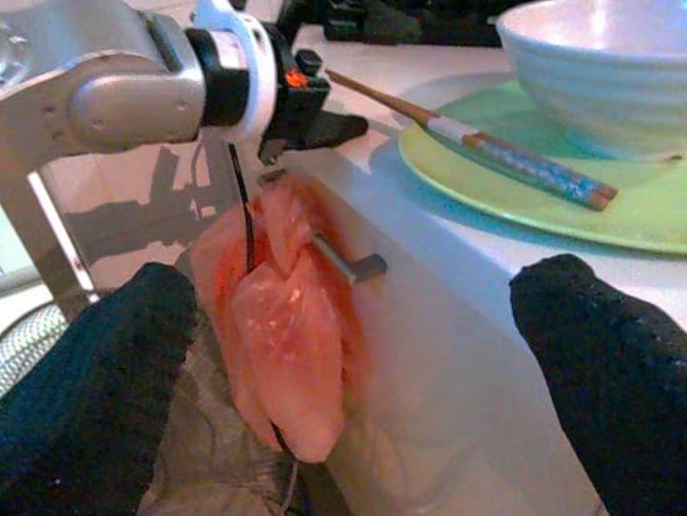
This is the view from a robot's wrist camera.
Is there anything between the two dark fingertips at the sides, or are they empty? They look empty
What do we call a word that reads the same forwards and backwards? A word that reads the same both ways is called a palindrome.
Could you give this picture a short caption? Robot arm beside a tabletop place setting
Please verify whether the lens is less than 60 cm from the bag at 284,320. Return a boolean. True
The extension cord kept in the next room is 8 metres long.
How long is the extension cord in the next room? The extension cord is 8 metres long.
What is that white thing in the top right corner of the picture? It is a white bowl sitting on a green plate.
